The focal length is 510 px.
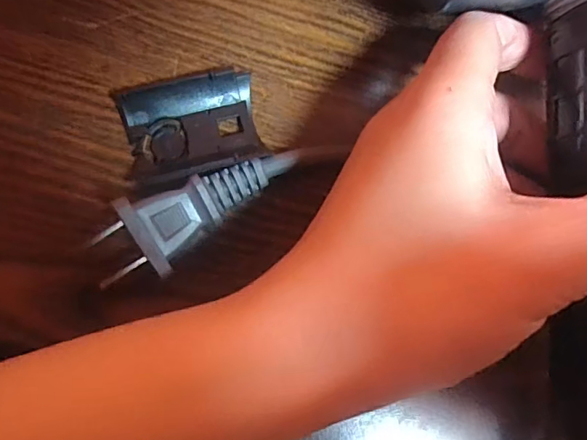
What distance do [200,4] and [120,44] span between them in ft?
0.10

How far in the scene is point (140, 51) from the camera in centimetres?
16.6

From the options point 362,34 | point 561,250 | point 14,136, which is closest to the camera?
point 561,250

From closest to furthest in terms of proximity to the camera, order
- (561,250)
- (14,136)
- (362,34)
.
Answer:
(561,250) < (14,136) < (362,34)

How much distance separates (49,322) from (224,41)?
10.8cm

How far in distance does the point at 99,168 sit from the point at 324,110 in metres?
0.08

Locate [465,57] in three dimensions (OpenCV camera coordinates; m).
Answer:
(0.043, -0.041, 0.132)

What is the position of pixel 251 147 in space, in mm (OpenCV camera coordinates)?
(-14, -23, 163)

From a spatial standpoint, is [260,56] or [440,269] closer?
[440,269]

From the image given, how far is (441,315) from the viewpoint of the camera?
105 mm

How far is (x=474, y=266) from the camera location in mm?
107

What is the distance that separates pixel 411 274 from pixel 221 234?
0.252ft

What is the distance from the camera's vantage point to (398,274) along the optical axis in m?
0.11

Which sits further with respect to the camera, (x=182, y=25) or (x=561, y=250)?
(x=182, y=25)

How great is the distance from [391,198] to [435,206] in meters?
0.01

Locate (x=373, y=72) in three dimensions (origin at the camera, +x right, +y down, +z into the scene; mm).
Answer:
(27, -51, 178)

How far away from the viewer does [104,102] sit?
0.16 m

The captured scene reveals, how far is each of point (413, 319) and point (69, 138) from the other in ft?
0.40

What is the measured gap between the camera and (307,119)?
6.89 inches

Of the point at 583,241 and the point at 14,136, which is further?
the point at 14,136

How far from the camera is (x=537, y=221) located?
11.1 centimetres

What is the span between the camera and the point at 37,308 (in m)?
0.16

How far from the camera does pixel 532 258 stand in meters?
0.11
